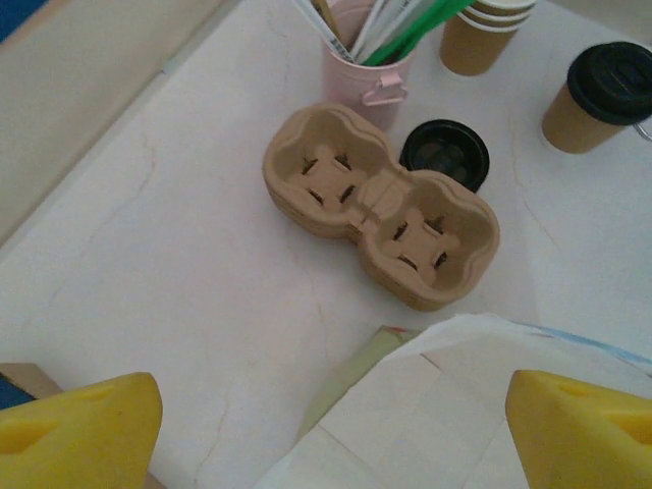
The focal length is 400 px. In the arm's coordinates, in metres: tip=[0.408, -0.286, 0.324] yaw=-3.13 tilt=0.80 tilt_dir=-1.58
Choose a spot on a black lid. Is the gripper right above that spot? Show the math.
Black lid: pixel (601, 97)
Where the gripper would land: (330, 390)
Offset right in the picture ≈ 0.254 m
Offset up in the picture ≈ 0.249 m
Picture right, in the arm's axes = (cos(yaw), sin(yaw)) = (cos(-3.13), sin(-3.13)) = (-1.000, -0.012)
Picture up, in the arm's axes = (-sin(yaw), cos(yaw)) = (0.012, -1.000)
Move = offset right * picture right + offset up * picture up = 0.254 * (-1.000, -0.012) + 0.249 * (0.012, -1.000) = (-0.251, -0.252) m
Target = tip + move = (0.408, -0.286) + (-0.251, -0.252) = (0.157, -0.538) m
Length of the move = sqrt((-0.251)^2 + (-0.252)^2) = 0.356 m
Lined up (within 0.02 m)? 0.356 >= 0.02, so no
